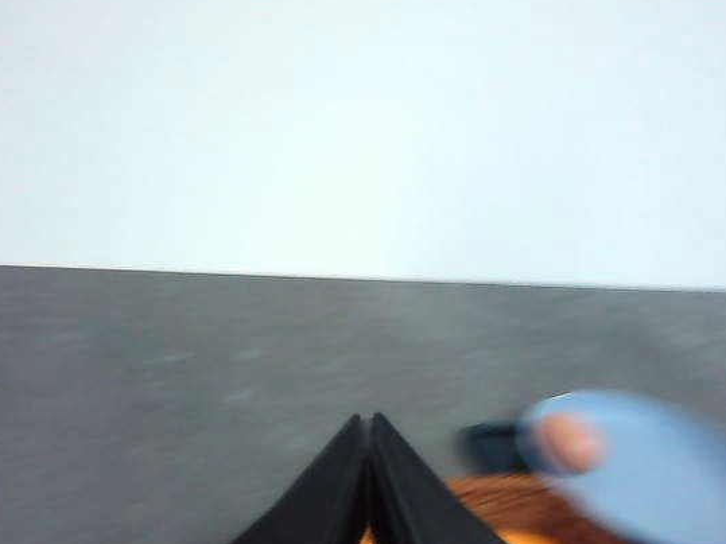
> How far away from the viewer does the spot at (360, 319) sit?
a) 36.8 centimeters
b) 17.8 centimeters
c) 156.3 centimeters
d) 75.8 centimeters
d) 75.8 centimeters
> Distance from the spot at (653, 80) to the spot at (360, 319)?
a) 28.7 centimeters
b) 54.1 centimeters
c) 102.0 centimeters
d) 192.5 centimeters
b) 54.1 centimeters
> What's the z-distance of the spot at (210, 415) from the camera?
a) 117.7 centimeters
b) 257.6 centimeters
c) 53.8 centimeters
c) 53.8 centimeters
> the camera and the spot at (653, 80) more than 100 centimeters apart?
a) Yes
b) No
b) No
